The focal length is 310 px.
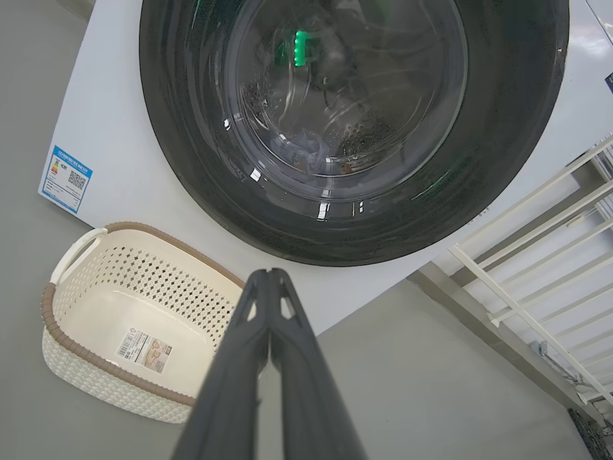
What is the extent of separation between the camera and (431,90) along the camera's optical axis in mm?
372

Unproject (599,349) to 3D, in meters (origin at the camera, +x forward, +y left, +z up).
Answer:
(1.669, -1.487, -0.606)

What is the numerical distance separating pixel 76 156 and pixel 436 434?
1014 mm

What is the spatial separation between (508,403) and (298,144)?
4.570ft

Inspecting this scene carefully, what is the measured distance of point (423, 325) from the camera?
3.953 feet

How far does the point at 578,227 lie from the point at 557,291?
34.8 cm

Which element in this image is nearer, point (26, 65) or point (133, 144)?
point (133, 144)

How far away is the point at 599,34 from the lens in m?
0.323

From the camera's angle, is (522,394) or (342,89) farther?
(522,394)

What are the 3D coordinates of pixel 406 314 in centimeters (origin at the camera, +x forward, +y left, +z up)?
(116.0, -35.4, -30.5)

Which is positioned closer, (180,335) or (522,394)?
(180,335)

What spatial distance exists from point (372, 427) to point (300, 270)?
0.424 metres

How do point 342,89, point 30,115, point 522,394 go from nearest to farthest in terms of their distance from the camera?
point 342,89, point 30,115, point 522,394

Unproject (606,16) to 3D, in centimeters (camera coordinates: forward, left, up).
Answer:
(31.5, -30.2, 21.5)

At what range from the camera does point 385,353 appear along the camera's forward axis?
35.76 inches

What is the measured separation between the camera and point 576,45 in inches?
12.96

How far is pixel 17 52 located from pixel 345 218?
0.867m

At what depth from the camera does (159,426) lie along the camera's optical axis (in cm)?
41.6

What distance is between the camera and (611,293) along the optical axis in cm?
151.8

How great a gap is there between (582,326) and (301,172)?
73.67 inches

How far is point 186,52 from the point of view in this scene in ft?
1.069

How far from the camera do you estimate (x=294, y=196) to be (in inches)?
17.53

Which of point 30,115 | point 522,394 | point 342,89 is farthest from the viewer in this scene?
point 522,394
